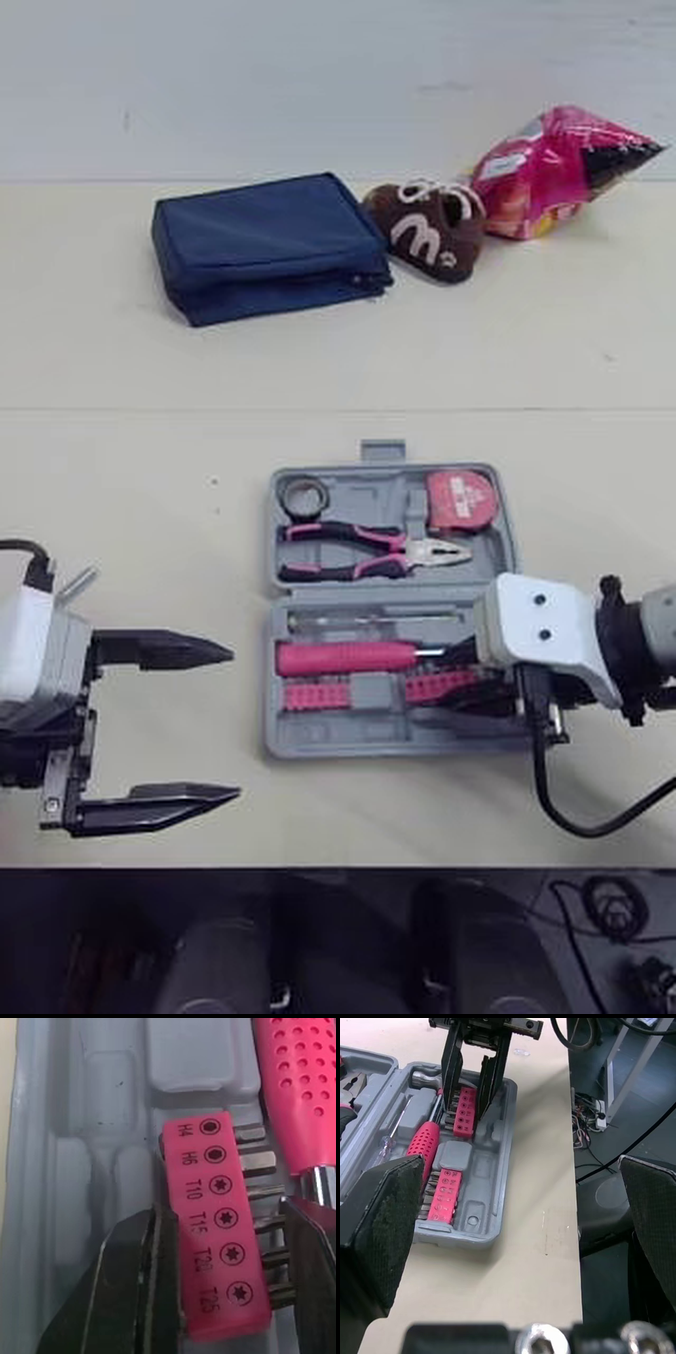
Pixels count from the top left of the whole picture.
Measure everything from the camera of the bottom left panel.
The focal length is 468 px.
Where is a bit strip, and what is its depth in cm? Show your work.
Pixel: (210, 1174)
Edge pixels: (193, 1116), (232, 1336)
Apparent size = sqrt((232 - 193)^2 + (1336 - 1116)^2) = 223 px
Actual size: about 4.7 cm
Depth = focal length * actual size / apparent size = 468 * 4.7 / 223 = 9.9 cm
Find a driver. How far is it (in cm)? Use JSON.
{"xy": [289, 1022], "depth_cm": 12.0}
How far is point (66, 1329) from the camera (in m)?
0.063
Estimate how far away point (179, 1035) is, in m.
0.119
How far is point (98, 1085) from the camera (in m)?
0.126
